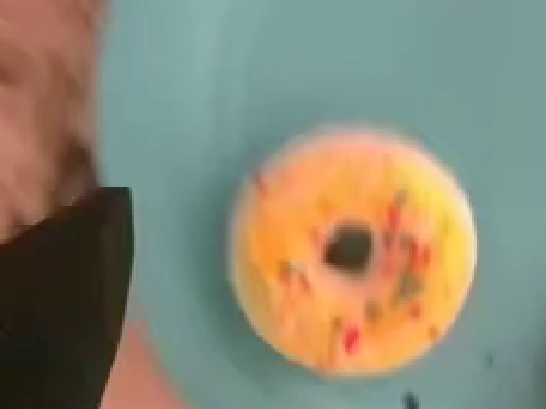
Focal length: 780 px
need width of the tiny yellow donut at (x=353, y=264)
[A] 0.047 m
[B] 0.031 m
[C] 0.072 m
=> [A]
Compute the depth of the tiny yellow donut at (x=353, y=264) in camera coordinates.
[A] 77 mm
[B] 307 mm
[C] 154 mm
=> [C]
